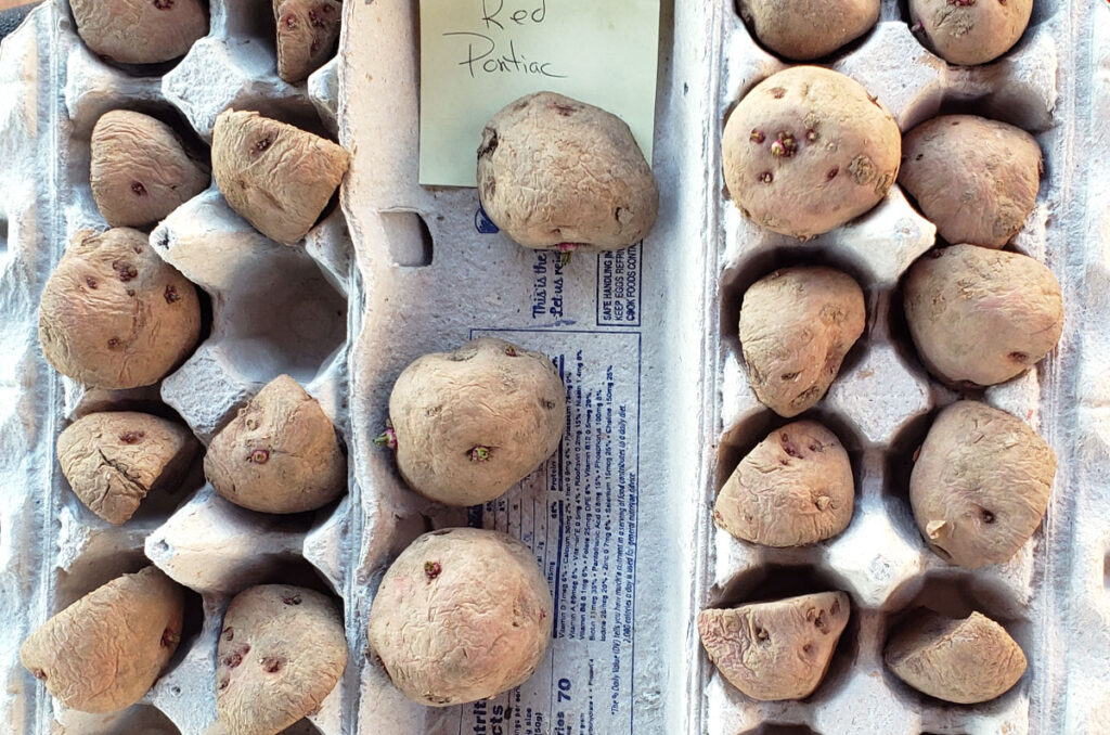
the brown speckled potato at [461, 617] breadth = 0.055m
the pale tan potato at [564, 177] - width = 0.060m
